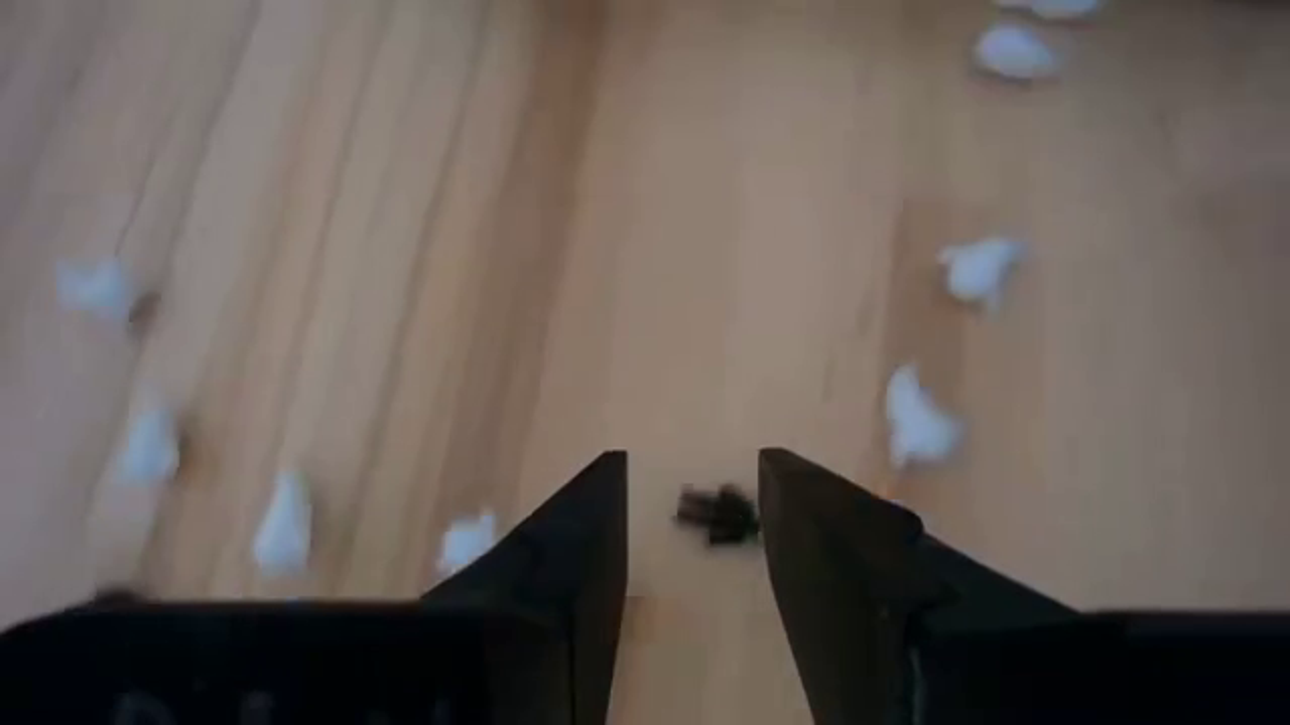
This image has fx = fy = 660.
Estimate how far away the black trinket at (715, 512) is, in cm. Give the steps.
Physical span: about 1.6 cm
Edges: (714, 491), (719, 545)
Span in the image = sqrt((719 - 714)^2 + (545 - 491)^2) = 54 px
Depth = focal length * physical span / span in the image = 660 * 1.6 / 54 = 19.6 cm
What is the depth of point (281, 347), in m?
0.22
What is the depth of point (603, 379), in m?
0.21
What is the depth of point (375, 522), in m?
0.20
